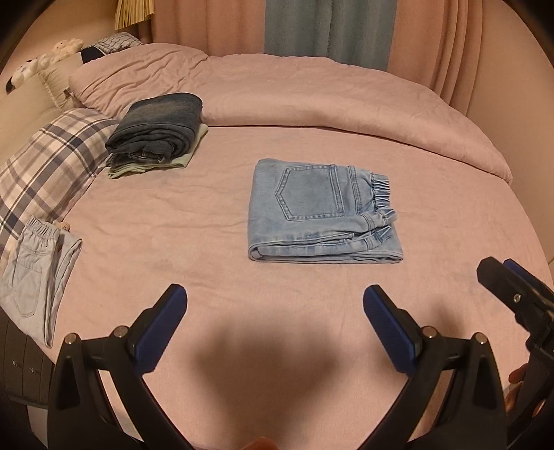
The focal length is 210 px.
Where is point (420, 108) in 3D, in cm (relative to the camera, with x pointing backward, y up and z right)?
(-57.4, 46.1, 54.5)

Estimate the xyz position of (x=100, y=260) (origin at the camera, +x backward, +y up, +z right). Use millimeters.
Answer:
(-272, -52, -299)

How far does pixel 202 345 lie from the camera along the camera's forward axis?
21.0cm

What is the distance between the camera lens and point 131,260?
0.28 m

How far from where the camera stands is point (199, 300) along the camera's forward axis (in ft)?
0.81

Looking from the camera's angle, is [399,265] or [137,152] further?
[137,152]

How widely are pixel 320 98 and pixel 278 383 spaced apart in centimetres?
61.1

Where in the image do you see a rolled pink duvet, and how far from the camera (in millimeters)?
(311, 90), 546 millimeters

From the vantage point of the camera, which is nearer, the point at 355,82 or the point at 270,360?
the point at 270,360

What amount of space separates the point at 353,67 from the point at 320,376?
1.25 metres

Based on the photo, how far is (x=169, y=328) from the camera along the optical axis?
0.278 ft

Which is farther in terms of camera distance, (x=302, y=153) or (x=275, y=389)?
(x=302, y=153)

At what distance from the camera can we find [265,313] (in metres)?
0.24

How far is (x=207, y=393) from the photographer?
17.3cm

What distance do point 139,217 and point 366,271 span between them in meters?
0.39

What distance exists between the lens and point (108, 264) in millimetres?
268

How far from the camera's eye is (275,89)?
0.54 metres

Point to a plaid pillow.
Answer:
(44, 167)

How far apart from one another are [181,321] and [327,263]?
0.20m
